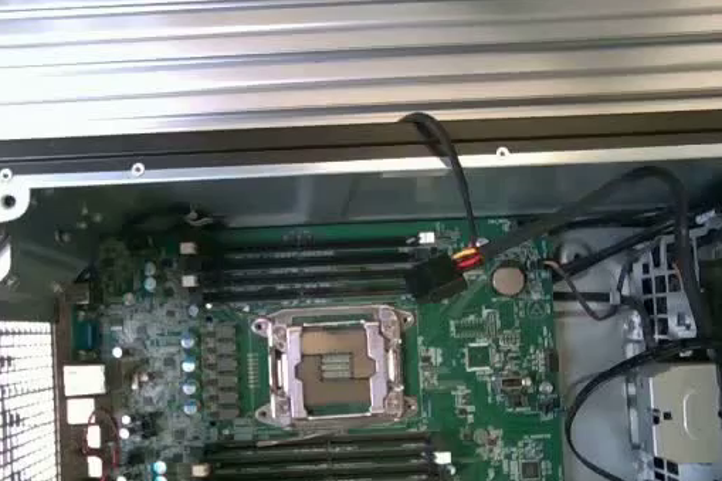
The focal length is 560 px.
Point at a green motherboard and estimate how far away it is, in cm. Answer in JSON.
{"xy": [282, 382], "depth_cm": 35.6}
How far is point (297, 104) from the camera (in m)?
0.379
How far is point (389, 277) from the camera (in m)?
0.360
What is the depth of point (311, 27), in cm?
38.1
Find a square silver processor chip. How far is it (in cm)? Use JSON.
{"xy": [336, 375], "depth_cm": 35.7}
